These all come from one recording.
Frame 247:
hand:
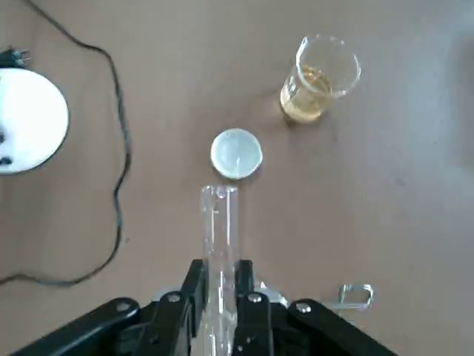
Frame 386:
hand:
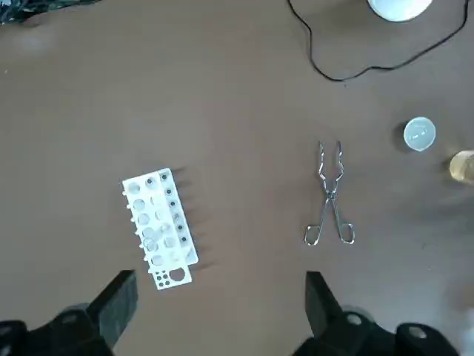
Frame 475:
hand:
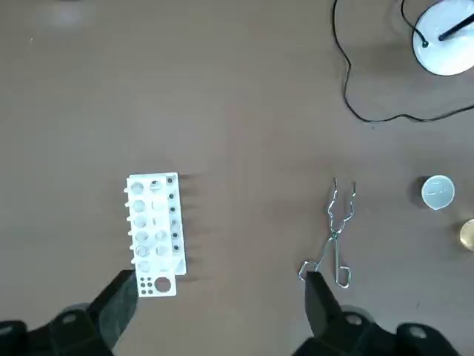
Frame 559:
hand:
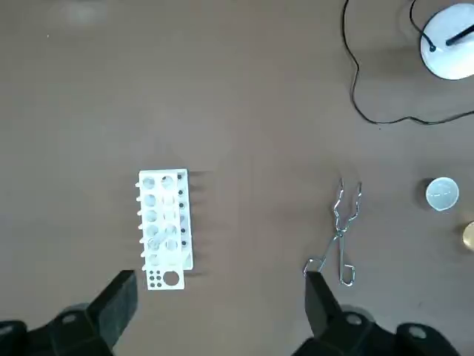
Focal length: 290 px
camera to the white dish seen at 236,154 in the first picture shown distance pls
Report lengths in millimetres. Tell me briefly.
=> About 387 millimetres from the camera.
